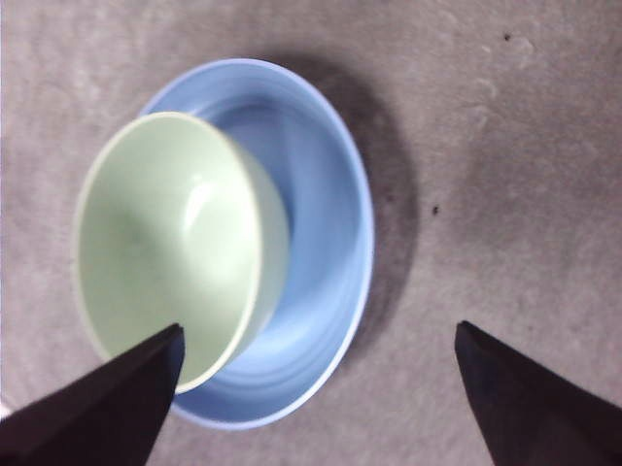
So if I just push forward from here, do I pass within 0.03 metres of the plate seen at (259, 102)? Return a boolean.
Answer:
false
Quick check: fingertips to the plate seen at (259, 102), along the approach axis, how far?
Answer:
6.3 inches
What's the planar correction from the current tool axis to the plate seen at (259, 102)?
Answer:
1.4 inches left, 2.0 inches up
